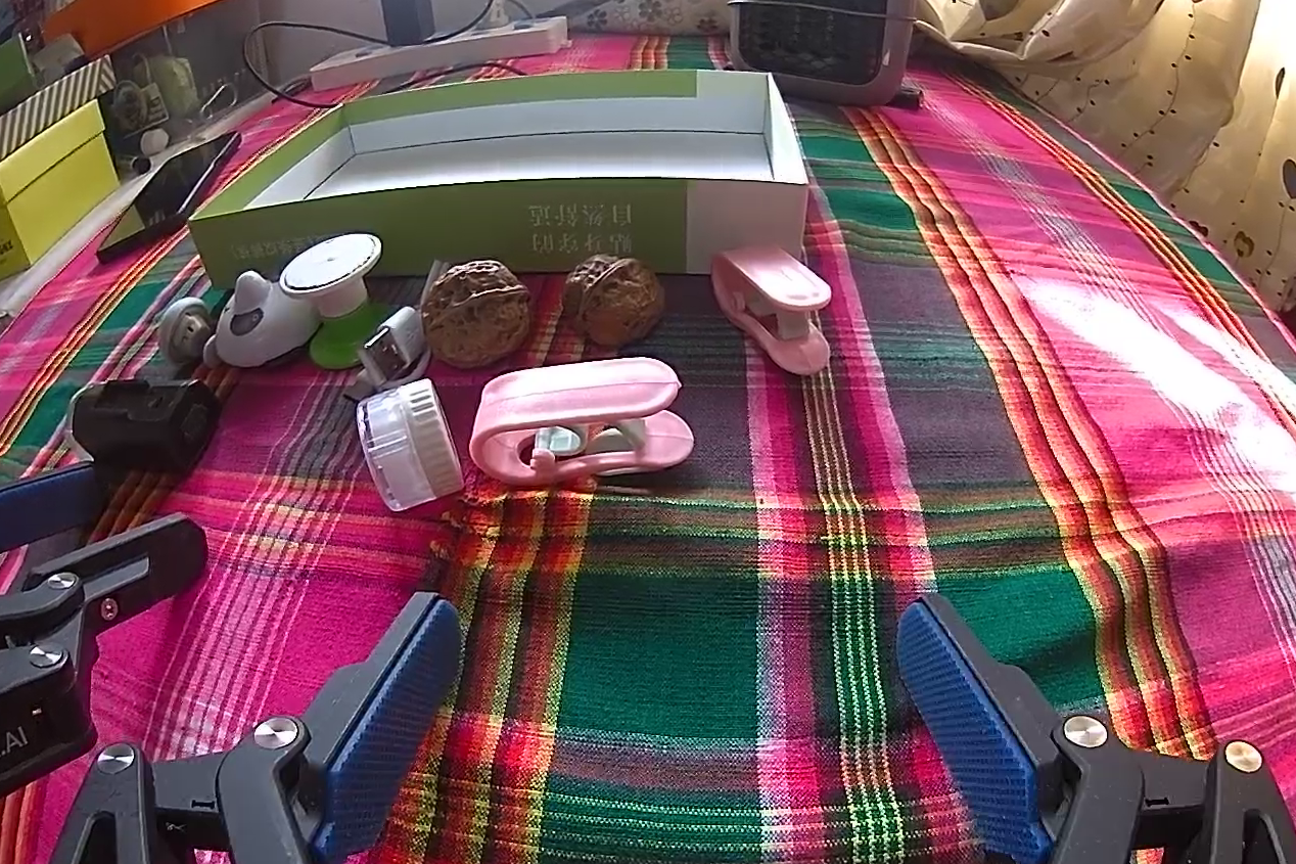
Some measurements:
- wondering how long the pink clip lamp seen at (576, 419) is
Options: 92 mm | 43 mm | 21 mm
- 43 mm
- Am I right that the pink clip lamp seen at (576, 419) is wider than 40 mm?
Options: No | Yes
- No
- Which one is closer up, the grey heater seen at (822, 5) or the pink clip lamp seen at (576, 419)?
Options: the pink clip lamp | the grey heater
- the pink clip lamp
